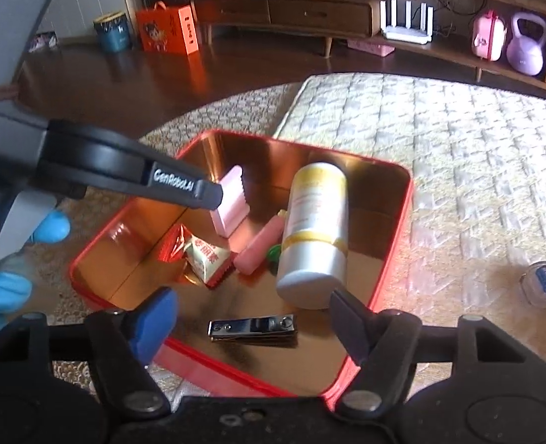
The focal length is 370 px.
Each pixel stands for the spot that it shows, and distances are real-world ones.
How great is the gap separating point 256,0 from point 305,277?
1.94m

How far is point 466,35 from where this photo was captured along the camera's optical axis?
4.834ft

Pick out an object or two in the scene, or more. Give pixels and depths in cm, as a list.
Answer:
- white-and-yellow plastic bottle (314,237): 22.7 cm
- red-and-white wrapped sweet (208,260): 26.6 cm
- small silver metal nail clipper (253,327): 22.7 cm

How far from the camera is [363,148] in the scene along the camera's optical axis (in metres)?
0.38

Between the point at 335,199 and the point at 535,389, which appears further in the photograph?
the point at 335,199

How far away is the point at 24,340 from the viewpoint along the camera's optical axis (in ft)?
0.23

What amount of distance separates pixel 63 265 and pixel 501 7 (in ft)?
5.72

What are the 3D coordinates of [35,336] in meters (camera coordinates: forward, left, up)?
(0.070, 0.054, -0.027)

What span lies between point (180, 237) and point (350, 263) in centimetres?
12.8

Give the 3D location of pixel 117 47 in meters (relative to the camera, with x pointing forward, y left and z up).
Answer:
(2.379, 1.153, 1.302)

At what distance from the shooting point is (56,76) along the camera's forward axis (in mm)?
2325

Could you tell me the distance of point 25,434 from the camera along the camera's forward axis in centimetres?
4.1

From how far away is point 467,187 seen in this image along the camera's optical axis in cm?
32.0

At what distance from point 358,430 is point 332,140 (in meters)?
0.37

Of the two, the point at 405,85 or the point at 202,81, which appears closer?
the point at 405,85

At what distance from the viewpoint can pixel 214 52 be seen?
80.14 inches

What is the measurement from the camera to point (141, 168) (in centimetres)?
12.6

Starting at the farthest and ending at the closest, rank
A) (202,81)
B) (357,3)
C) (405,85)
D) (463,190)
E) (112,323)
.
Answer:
1. (202,81)
2. (357,3)
3. (405,85)
4. (463,190)
5. (112,323)
